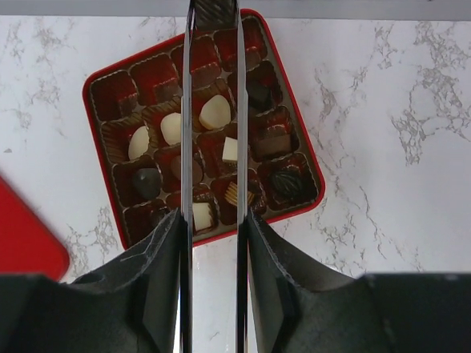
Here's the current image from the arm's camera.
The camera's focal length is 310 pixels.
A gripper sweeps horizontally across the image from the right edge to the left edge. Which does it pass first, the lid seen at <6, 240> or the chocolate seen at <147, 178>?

the chocolate

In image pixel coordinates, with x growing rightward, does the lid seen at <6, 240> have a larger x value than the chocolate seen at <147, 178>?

no

